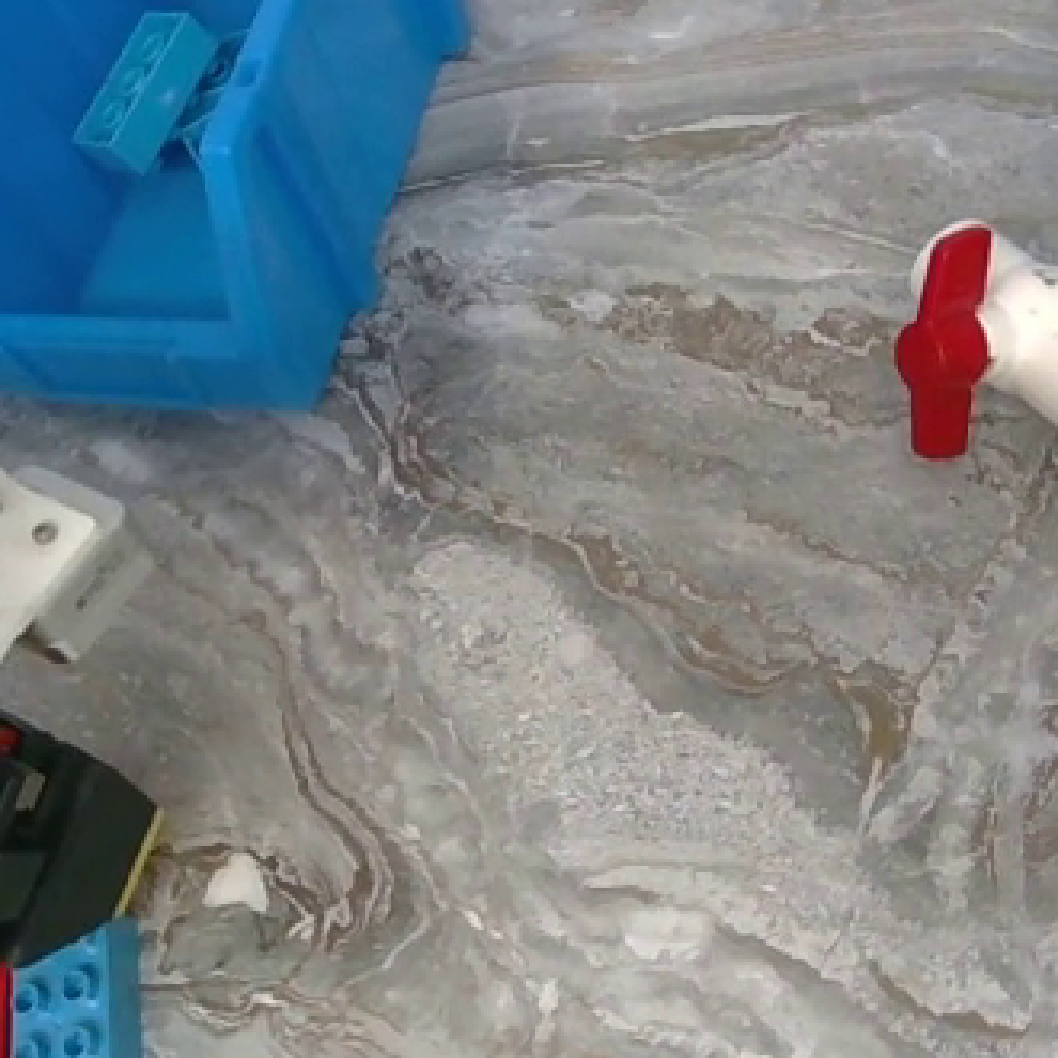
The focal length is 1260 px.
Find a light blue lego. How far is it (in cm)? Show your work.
Position in the image: (75, 1056)
Endpoints: (15, 1040), (140, 1034)
Apparent size = sqrt((140 - 15)**2 + (1040 - 1034)**2) = 125 px
Actual size ~ 3.4 cm
Depth = focal length * actual size / apparent size = 1260 * 3.4 / 125 = 34.3 cm
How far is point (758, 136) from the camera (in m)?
0.469
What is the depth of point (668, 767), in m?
0.368
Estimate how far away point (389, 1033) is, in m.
0.354
